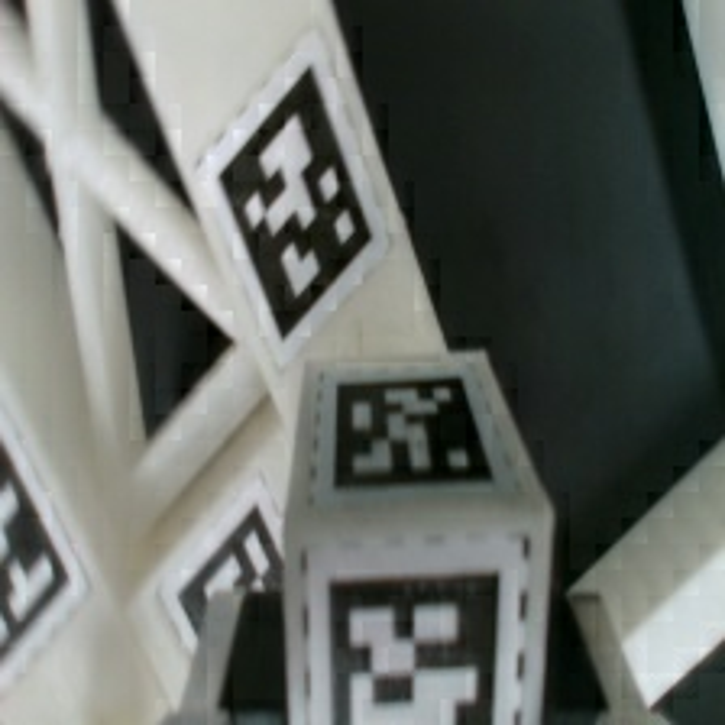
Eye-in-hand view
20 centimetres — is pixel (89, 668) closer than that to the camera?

Yes

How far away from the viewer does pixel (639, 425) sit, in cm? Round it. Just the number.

20

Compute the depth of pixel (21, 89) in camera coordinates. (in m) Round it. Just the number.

0.12

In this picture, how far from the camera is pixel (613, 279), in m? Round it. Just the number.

0.20

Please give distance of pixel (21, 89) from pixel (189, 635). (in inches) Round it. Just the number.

3

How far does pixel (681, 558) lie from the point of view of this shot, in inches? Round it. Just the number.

8

